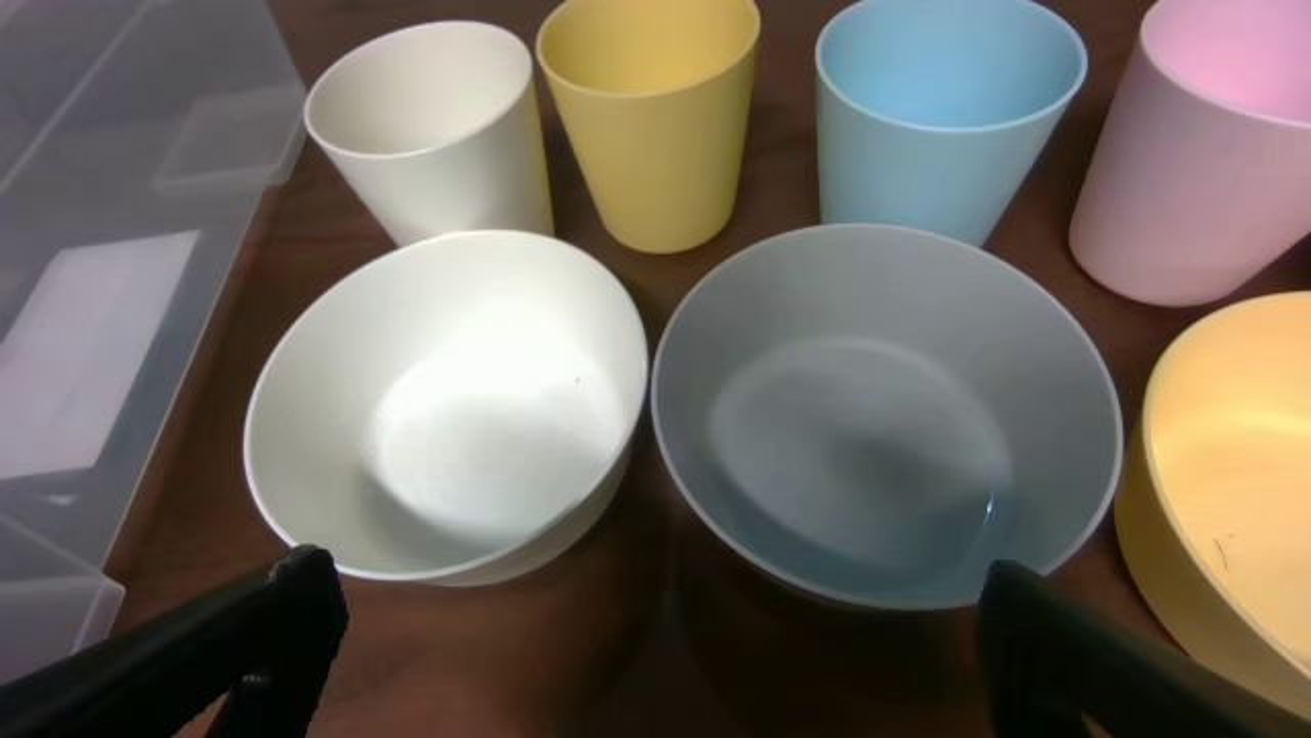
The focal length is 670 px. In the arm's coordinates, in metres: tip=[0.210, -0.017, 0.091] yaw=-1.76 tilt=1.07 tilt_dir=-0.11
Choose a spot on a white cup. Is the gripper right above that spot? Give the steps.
White cup: at (420, 105)
Spot straight below the gripper: (702, 723)
Error right in the picture ≈ -0.095 m
Error up in the picture ≈ 0.201 m
Picture right, in the arm's axes = (cos(yaw), sin(yaw)) = (cos(-1.76), sin(-1.76)) = (-0.188, -0.982)
Picture up, in the arm's axes = (-sin(yaw), cos(yaw)) = (0.982, -0.188)
Move = error right × picture right + error up × picture up = -0.095 × (-0.188, -0.982) + 0.201 × (0.982, -0.188) = (0.215, 0.056) m
Target = tip + move = (0.210, -0.017) + (0.215, 0.056) = (0.425, 0.039) m
Distance to move = √(0.215² + 0.056²) = 0.222 m
Lined up (within 0.02 m)? 0.222 ≥ 0.02, so no
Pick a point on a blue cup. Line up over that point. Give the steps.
Blue cup: at (953, 74)
Spot straight below the gripper: (702, 723)
Error right in the picture ≈ 0.099 m
Error up in the picture ≈ 0.193 m
Picture right, in the arm's axes = (cos(yaw), sin(yaw)) = (cos(-1.76), sin(-1.76)) = (-0.188, -0.982)
Picture up, in the arm's axes = (-sin(yaw), cos(yaw)) = (0.982, -0.188)
Move = error right × picture right + error up × picture up = 0.099 × (-0.188, -0.982) + 0.193 × (0.982, -0.188) = (0.171, -0.134) m
Target = tip + move = (0.210, -0.017) + (0.171, -0.134) = (0.381, -0.151) m
Distance to move = √(0.171² + (-0.134)²) = 0.217 m
Already lined up (within 0.02 m)? 0.217 ≥ 0.02, so no
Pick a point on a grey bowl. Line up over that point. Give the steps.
Grey bowl: at (885, 408)
Spot straight below the gripper: (702, 723)
Error right in the picture ≈ 0.065 m
Error up in the picture ≈ 0.094 m
Picture right, in the arm's axes = (cos(yaw), sin(yaw)) = (cos(-1.76), sin(-1.76)) = (-0.188, -0.982)
Picture up, in the arm's axes = (-sin(yaw), cos(yaw)) = (0.982, -0.188)
Move = error right × picture right + error up × picture up = 0.065 × (-0.188, -0.982) + 0.094 × (0.982, -0.188) = (0.080, -0.082) m
Target = tip + move = (0.210, -0.017) + (0.080, -0.082) = (0.290, -0.099) m
Distance to move = √(0.080² + (-0.082)²) = 0.115 m
Already lined up (within 0.02 m)? 0.115 ≥ 0.02, so no
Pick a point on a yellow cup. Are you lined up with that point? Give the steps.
Yellow cup: at (648, 60)
Spot straight below the gripper: (702, 723)
Error right in the picture ≈ -0.009 m
Error up in the picture ≈ 0.226 m
Picture right, in the arm's axes = (cos(yaw), sin(yaw)) = (cos(-1.76), sin(-1.76)) = (-0.188, -0.982)
Picture up, in the arm's axes = (-sin(yaw), cos(yaw)) = (0.982, -0.188)
Move = error right × picture right + error up × picture up = -0.009 × (-0.188, -0.982) + 0.226 × (0.982, -0.188) = (0.224, -0.034) m
Target = tip + move = (0.210, -0.017) + (0.224, -0.034) = (0.434, -0.051) m
Distance to move = √(0.224² + (-0.034)²) = 0.227 m
Lined up (within 0.02 m)? 0.227 ≥ 0.02, so no
